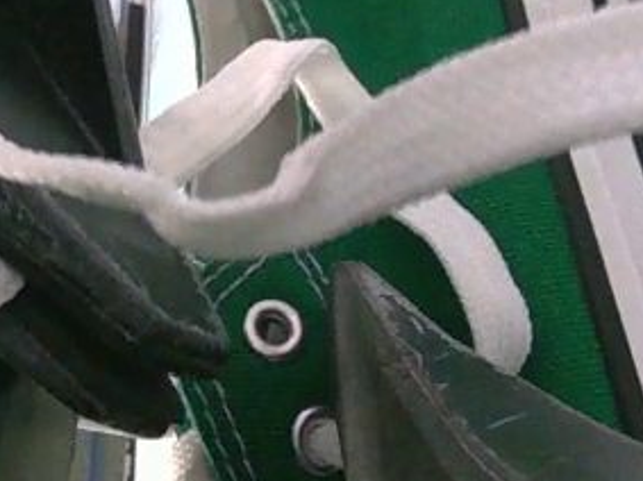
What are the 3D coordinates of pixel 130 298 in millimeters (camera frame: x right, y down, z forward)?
(-18, 5, 92)

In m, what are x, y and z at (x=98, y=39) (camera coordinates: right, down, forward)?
(-0.031, -0.027, 0.130)

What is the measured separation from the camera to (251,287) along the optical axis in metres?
0.150

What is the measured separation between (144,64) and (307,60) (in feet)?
1.490

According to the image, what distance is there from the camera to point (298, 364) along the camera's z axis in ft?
0.487

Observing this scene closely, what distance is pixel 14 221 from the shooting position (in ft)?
0.295

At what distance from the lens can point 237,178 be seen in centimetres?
16.4

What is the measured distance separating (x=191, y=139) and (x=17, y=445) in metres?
0.051

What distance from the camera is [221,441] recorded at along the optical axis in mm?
141

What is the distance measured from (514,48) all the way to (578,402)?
0.083 meters

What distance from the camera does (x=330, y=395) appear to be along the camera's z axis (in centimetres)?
14.7

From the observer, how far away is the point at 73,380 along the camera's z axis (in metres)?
0.093

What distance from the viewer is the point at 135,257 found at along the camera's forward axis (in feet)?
0.316

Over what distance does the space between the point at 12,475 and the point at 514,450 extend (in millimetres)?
52

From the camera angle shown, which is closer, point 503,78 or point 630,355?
point 503,78

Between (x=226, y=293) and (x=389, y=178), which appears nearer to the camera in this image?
(x=389, y=178)

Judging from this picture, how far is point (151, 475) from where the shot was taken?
0.429 m

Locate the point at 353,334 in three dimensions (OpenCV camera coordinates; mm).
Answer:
(3, 12, 125)

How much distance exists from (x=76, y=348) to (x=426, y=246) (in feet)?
0.241
